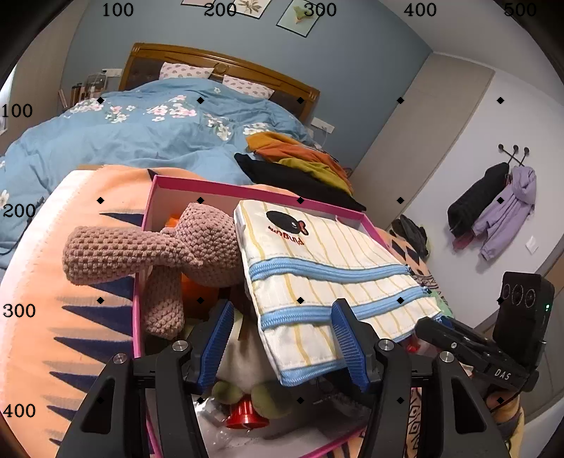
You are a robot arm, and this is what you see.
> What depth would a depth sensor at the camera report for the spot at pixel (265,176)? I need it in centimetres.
70.0 cm
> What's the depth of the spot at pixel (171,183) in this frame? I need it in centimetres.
18.3 cm
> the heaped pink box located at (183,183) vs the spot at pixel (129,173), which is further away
the spot at pixel (129,173)
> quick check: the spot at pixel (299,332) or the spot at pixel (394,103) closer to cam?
the spot at pixel (299,332)
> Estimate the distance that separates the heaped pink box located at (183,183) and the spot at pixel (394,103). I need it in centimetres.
245.7 cm
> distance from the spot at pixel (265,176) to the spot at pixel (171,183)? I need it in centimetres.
54.9 cm
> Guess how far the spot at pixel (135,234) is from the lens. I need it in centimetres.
9.7 cm
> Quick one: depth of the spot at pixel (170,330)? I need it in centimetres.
11.5 cm
